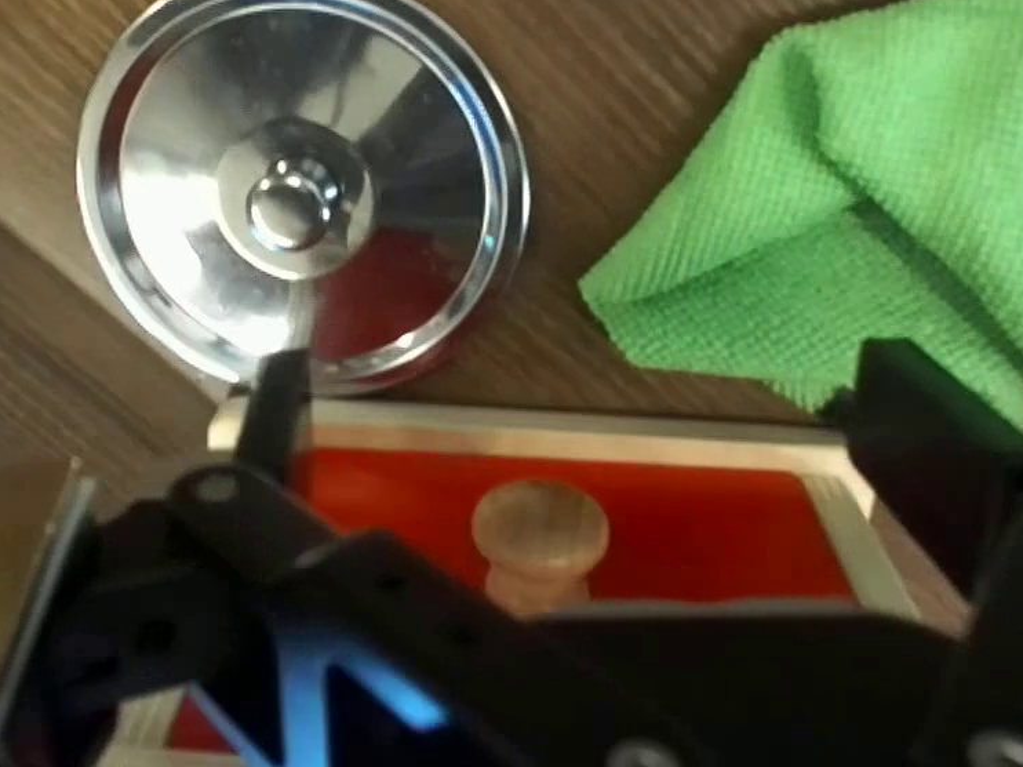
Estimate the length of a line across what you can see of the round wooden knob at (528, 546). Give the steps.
Actual size ~ 2.3 cm
Edges: (482, 558), (609, 527)
Apparent size = sqrt((609 - 482)**2 + (558 - 527)**2) = 131 px
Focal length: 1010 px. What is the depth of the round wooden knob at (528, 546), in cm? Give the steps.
Distance from the camera = focal length * actual size / apparent size = 1010 * 2.3 / 131 = 17.7 cm
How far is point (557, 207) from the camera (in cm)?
21.7
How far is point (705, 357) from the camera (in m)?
0.212
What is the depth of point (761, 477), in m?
0.219
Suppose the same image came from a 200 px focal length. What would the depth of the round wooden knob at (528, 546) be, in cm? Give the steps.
Distance from the camera = focal length * actual size / apparent size = 200 * 2.3 / 131 = 3.5 cm
